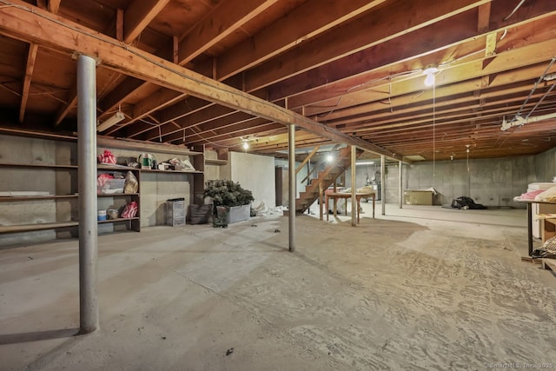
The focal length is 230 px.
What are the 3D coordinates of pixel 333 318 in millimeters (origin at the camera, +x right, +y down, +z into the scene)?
(410, 989, 1715)

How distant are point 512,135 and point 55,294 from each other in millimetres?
8265

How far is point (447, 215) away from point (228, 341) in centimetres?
759

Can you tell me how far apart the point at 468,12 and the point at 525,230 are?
5.04 meters

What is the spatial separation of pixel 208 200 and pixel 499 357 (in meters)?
5.43

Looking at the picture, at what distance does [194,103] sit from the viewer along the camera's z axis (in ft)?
11.1

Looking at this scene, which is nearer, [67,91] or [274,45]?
[274,45]

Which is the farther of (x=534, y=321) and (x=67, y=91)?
(x=67, y=91)

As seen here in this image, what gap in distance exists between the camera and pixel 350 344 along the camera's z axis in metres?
1.44

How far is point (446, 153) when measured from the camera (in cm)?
825

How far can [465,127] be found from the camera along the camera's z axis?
15.2 ft

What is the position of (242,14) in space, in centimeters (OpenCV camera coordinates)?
(-24, -117, 157)

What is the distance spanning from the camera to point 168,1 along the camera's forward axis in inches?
60.1

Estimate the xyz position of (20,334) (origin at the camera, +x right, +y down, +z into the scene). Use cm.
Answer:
(-173, 101, 155)

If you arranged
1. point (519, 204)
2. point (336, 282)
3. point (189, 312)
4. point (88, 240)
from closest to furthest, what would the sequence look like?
1. point (88, 240)
2. point (189, 312)
3. point (336, 282)
4. point (519, 204)

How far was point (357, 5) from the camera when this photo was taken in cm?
151

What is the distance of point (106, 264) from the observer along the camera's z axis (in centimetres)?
289

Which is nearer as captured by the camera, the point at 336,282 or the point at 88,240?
the point at 88,240

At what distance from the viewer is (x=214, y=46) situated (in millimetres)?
2234

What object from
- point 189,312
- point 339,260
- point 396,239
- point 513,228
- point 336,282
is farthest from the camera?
point 513,228

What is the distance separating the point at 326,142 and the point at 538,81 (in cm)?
408

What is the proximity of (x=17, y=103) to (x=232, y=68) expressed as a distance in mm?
3810

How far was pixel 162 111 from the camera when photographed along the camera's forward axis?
404 centimetres
